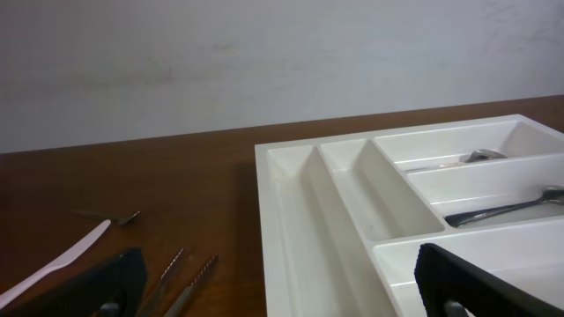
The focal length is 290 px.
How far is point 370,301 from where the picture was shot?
0.249 meters

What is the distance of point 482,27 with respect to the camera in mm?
579

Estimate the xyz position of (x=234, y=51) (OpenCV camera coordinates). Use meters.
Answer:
(-0.093, -0.209, 0.551)

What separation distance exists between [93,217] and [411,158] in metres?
0.477

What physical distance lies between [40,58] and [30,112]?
114 millimetres

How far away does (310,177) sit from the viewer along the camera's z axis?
1.396 feet

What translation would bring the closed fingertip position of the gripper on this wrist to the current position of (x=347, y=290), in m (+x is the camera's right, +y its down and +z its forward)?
(0.062, 0.091, 0.177)

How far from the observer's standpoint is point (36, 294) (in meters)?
0.289

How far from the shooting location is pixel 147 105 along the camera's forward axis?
57.9cm

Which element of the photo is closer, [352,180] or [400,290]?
[400,290]

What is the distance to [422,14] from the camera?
556mm

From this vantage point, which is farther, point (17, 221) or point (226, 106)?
point (226, 106)

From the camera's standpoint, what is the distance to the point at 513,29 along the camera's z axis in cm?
58.7

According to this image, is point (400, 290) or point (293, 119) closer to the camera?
point (400, 290)

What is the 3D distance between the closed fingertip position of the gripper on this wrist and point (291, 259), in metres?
0.225

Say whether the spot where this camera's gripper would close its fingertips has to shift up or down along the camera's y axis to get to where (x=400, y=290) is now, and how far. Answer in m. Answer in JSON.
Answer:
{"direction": "down", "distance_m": 0.089}

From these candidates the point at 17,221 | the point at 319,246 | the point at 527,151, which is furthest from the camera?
the point at 527,151

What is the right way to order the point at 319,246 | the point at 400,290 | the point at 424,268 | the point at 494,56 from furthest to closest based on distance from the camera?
the point at 494,56, the point at 319,246, the point at 400,290, the point at 424,268

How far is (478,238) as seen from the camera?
0.841 ft

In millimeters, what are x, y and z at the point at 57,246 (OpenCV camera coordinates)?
(-278, 107, 348)

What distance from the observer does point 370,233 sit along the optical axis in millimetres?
332

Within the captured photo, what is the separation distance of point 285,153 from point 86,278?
361 mm

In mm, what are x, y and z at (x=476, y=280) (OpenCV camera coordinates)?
(46, 29, 68)

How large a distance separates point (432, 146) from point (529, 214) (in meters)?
0.152

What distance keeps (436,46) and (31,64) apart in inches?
30.94

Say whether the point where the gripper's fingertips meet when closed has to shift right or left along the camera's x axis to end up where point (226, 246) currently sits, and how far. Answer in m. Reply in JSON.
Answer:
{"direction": "left", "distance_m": 0.064}

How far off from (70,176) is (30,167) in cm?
10.9
